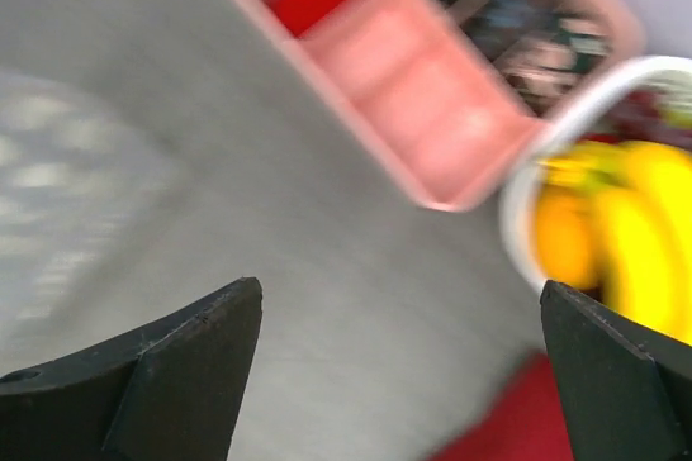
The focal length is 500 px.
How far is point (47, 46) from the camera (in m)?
0.438
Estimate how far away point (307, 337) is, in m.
0.446
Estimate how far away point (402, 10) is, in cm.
43.9
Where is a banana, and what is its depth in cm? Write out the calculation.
Location: (640, 288)
Endpoints: (606, 264), (674, 256)
Span in pixels = sqrt((674 - 606)**2 + (264 - 256)**2) = 68 px
Real span ~ 4.1 cm
Distance = focal length * real span / span in pixels = 500 * 4.1 / 68 = 30.1 cm
